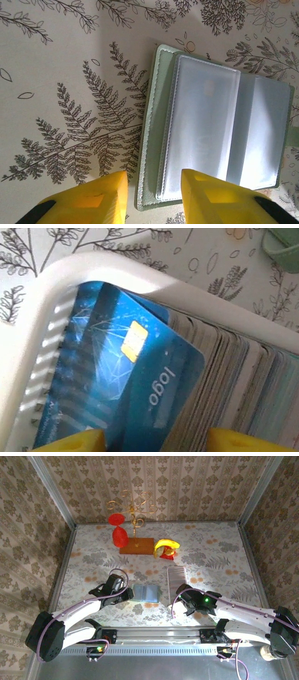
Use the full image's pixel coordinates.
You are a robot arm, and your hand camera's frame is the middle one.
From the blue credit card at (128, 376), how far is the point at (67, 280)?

1.3 in.

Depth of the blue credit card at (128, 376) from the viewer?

3.5 in.

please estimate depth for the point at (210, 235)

5.7 in.

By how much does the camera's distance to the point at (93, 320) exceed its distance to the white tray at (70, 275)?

1.0 in.

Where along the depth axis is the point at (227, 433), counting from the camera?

3.4 in.

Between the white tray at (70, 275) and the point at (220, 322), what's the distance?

2.2 in.

